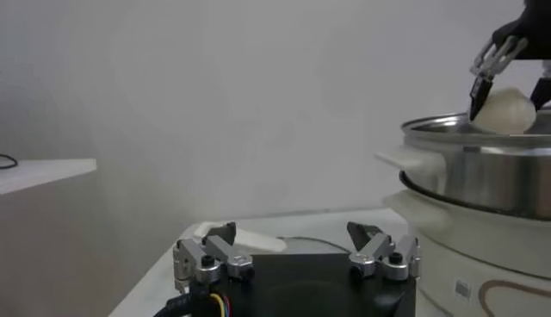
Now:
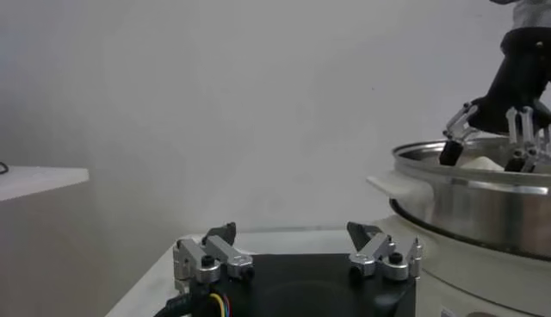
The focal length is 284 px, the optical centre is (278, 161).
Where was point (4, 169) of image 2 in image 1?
[13, 163]
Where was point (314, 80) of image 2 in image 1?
[317, 62]
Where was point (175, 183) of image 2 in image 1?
[181, 173]
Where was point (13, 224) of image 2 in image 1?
[24, 220]
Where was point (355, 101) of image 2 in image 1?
[359, 81]
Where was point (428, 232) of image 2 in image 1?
[440, 202]
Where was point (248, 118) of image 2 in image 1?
[251, 103]
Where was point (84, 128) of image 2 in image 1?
[88, 122]
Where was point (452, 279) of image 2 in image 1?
[466, 249]
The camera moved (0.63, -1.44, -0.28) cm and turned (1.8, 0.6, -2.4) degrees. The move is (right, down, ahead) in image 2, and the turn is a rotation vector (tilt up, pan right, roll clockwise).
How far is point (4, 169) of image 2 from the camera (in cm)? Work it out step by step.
In image 1: (13, 163)
Lens distortion: small
Corrected for the turn = (13, 163) rotated by (-1.8, -0.6, 2.4) degrees = (7, 161)
Parallax in y = 161 - 169 = -8 px, too small to triangulate
Depth by eye: about 49.0 cm
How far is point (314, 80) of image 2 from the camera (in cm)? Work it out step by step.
In image 1: (317, 62)
Lens distortion: small
Corrected for the turn = (317, 62) rotated by (-1.8, -0.6, 2.4) degrees = (317, 74)
Parallax in y = 74 - 80 = -6 px, too small to triangulate
Depth by eye: about 62.1 cm
